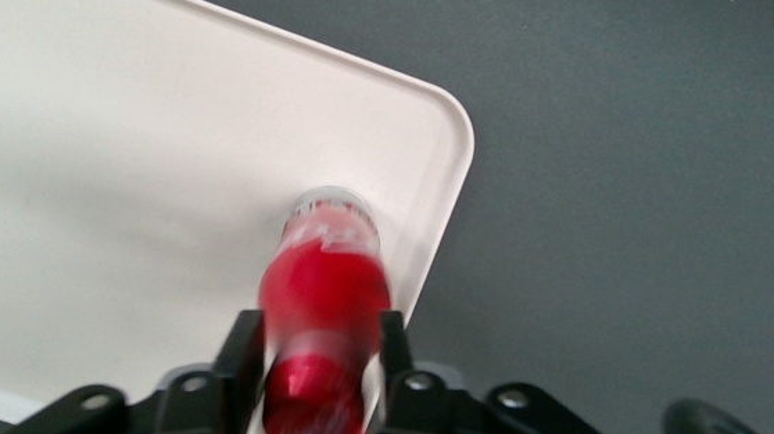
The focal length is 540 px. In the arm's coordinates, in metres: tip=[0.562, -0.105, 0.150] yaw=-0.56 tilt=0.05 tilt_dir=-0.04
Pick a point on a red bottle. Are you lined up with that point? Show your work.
Red bottle: pixel (323, 316)
Going straight down, the gripper lands at: (312, 339)
Gap right in the image ≈ 0.004 m
Gap up in the image ≈ 0.009 m
Image right, in the arm's axes = (cos(yaw), sin(yaw)) = (cos(-0.56), sin(-0.56)) = (0.847, -0.531)
Image up, in the arm's axes = (-sin(yaw), cos(yaw)) = (0.531, 0.847)
Move = gap right * image right + gap up * image up = 0.004 * (0.847, -0.531) + 0.009 * (0.531, 0.847) = (0.008, 0.005) m
Target = tip + move = (0.562, -0.105) + (0.008, 0.005) = (0.570, -0.100) m
Distance to move = sqrt(0.008^2 + 0.005^2) = 0.009 m
Lined up (within 0.02 m)? 0.009 < 0.02, so yes
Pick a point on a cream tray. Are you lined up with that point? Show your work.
Cream tray: pixel (104, 129)
Going straight down, the gripper lands at: (312, 339)
Gap right in the image ≈ -0.117 m
Gap up in the image ≈ 0.057 m
Image right, in the arm's axes = (cos(yaw), sin(yaw)) = (cos(-0.56), sin(-0.56)) = (0.847, -0.531)
Image up, in the arm's axes = (-sin(yaw), cos(yaw)) = (0.531, 0.847)
Move = gap right * image right + gap up * image up = -0.117 * (0.847, -0.531) + 0.057 * (0.531, 0.847) = (-0.069, 0.110) m
Target = tip + move = (0.562, -0.105) + (-0.069, 0.110) = (0.493, 0.005) m
Distance to move = sqrt((-0.069)^2 + 0.110^2) = 0.130 m
Lined up (within 0.02 m)? 0.130 >= 0.02, so no
